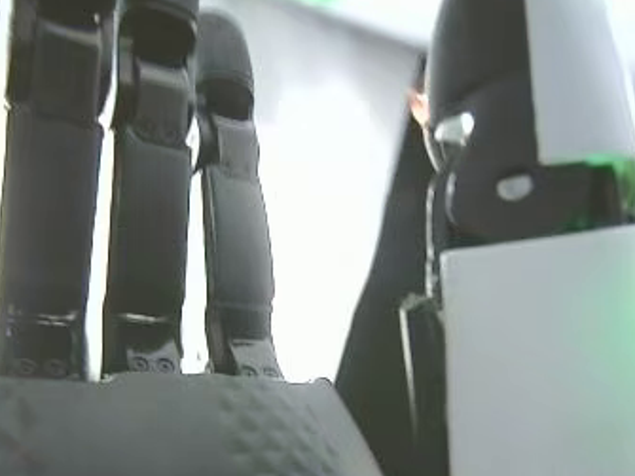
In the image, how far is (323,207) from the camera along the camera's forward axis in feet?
1.907

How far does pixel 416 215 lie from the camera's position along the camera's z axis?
0.661m

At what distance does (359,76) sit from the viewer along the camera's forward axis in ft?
1.930

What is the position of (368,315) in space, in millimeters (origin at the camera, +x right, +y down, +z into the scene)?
(53, 82, 644)

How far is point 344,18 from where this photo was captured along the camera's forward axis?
1.838 feet

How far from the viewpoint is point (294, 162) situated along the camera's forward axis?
1.789 ft

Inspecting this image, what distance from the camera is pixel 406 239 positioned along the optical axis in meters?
0.658

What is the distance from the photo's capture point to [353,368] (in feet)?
2.088

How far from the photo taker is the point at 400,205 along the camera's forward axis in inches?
25.70

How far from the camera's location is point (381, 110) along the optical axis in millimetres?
617
